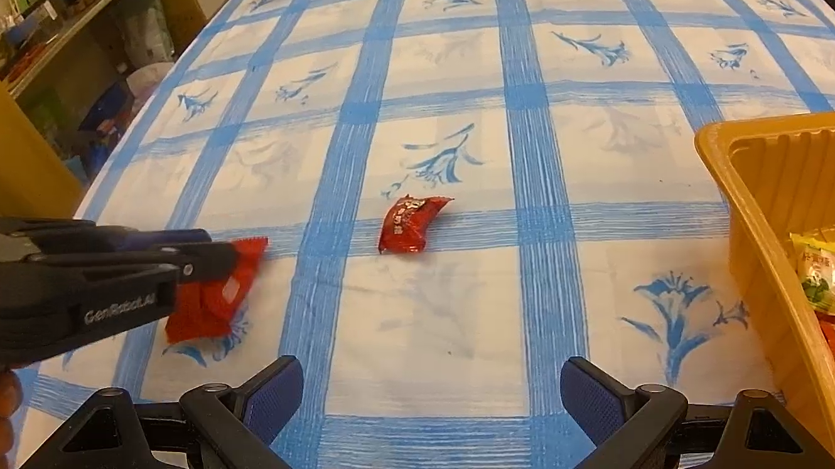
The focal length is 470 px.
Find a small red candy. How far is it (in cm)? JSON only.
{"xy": [403, 231], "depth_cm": 23.2}
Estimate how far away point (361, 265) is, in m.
0.241
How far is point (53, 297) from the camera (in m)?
0.108
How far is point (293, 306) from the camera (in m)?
0.234
